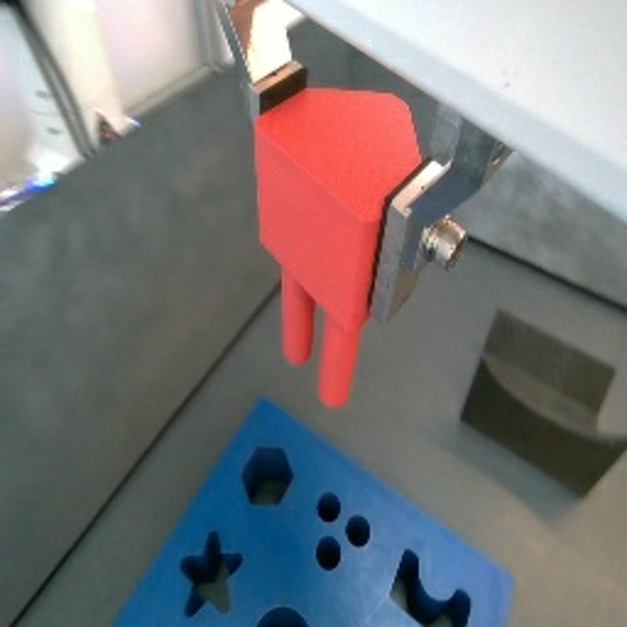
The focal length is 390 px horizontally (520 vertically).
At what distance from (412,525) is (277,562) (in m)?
0.105

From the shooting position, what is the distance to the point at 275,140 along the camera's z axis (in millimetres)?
127

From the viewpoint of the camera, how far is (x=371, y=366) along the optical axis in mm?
440

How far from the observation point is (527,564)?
1.068 ft

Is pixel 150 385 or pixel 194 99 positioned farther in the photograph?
pixel 194 99

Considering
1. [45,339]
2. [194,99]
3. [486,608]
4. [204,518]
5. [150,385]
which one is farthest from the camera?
[194,99]

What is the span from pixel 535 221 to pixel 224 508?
0.476m

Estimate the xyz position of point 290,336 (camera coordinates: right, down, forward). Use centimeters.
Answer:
(-0.8, 0.7, 18.6)

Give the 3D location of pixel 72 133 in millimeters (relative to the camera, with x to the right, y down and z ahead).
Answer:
(-289, -169, 469)

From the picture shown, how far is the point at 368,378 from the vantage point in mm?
431

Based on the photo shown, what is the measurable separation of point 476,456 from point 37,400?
0.408m

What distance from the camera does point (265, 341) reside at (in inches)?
18.19

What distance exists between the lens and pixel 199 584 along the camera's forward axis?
0.318 meters

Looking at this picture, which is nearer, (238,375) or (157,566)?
(157,566)

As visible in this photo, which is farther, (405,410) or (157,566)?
(405,410)

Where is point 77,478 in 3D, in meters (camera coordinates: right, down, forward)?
(-0.206, 0.110, 0.343)

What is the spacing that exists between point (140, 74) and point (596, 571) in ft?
3.202

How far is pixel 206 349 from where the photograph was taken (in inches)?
17.09

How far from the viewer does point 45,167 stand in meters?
0.492

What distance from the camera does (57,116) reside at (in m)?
0.456

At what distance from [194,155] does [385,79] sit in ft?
1.096

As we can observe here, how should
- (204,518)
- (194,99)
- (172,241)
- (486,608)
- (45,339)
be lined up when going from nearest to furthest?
(486,608), (204,518), (45,339), (172,241), (194,99)

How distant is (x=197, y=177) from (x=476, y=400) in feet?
1.163
